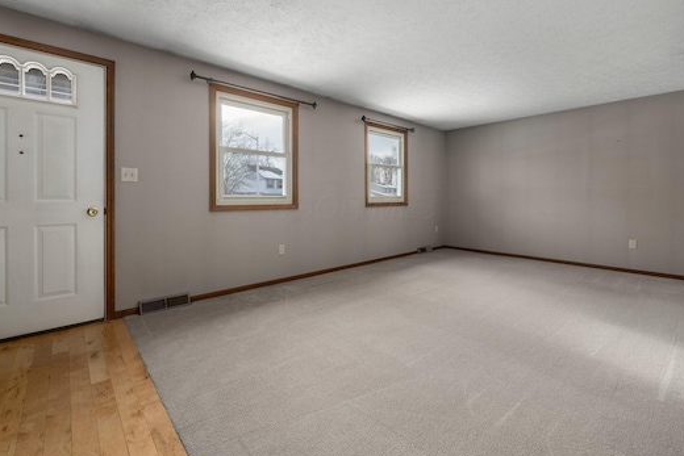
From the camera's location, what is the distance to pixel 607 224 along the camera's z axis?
4.61 metres

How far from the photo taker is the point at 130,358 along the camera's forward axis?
2.28m

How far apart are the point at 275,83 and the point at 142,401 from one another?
3.38m

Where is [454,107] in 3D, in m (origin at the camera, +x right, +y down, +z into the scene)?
(1.73, -1.86, 4.81)

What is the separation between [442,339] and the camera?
245cm

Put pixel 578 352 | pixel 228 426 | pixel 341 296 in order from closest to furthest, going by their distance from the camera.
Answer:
pixel 228 426, pixel 578 352, pixel 341 296

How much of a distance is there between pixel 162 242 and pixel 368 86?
2.91 metres

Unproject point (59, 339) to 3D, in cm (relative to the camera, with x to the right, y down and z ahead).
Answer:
(-210, 82, 259)

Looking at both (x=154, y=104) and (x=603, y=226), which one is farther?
(x=603, y=226)

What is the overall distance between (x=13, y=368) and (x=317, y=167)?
3.29 m

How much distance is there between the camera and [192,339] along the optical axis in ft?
8.31

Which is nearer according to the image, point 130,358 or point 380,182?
point 130,358

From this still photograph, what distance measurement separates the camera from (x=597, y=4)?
2143 mm

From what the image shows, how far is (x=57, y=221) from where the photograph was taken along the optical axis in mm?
2686

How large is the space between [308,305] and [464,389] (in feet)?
5.74

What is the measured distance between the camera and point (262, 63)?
333 centimetres

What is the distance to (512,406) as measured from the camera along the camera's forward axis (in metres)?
1.67

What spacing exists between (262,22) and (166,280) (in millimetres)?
2487

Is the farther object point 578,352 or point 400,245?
point 400,245

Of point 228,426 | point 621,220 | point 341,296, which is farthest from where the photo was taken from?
point 621,220

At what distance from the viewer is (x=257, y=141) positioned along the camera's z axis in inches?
152

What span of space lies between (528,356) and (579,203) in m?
3.82

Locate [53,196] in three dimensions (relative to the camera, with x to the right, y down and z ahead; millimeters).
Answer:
(-2276, -262, 2660)
